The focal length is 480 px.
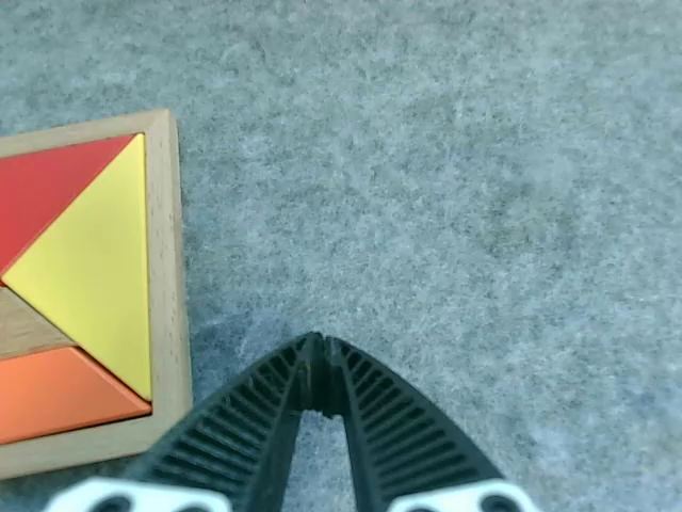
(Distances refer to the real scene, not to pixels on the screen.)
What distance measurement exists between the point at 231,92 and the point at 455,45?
9.2 cm

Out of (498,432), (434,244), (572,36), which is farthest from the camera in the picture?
(572,36)

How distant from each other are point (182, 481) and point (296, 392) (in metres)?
0.03

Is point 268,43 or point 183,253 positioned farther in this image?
point 268,43

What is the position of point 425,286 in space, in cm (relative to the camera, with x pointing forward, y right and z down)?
(16.2, 2.4, 1.0)

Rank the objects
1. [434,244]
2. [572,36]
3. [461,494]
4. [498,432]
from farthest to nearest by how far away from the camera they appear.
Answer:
[572,36], [434,244], [498,432], [461,494]

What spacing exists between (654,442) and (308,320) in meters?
0.11

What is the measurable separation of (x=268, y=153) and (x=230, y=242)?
3.8cm

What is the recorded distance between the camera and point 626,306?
0.513ft

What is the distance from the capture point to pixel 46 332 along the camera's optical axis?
0.15 m

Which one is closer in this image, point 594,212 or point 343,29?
point 594,212

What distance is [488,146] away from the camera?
0.587ft

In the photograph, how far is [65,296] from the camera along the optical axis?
0.15 meters

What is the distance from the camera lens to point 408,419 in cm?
9.7

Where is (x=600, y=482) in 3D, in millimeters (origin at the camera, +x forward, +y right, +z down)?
(139, 71, 65)

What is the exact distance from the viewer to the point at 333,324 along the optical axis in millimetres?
158

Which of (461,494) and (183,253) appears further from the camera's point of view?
(183,253)

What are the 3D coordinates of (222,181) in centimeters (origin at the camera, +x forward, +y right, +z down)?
(17.8, -4.9, -2.8)

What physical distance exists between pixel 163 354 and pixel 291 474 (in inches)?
2.09

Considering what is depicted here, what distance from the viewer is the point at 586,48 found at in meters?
0.19

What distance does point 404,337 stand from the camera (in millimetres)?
156

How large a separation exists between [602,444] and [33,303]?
0.18 meters

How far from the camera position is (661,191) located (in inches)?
6.66
